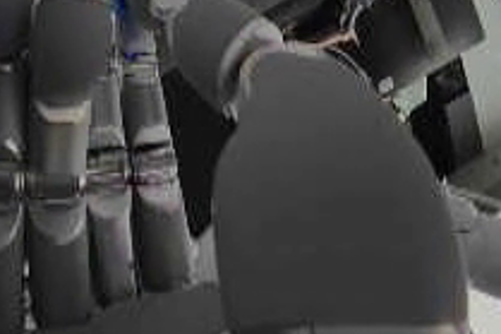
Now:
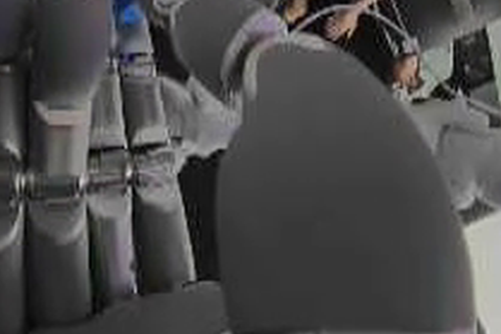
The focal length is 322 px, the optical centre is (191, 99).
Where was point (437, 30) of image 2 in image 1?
[411, 67]
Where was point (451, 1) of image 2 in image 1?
[424, 36]
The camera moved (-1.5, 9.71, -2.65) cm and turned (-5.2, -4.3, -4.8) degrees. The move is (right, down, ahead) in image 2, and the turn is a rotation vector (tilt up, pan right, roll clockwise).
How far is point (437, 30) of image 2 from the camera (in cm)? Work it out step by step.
Same point in image 1: (411, 67)
Lens distortion: too large to triangulate
Depth ≈ 102.2 cm
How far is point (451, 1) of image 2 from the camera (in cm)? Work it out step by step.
Same point in image 1: (424, 36)
Lens distortion: too large to triangulate
Depth ≈ 92.6 cm
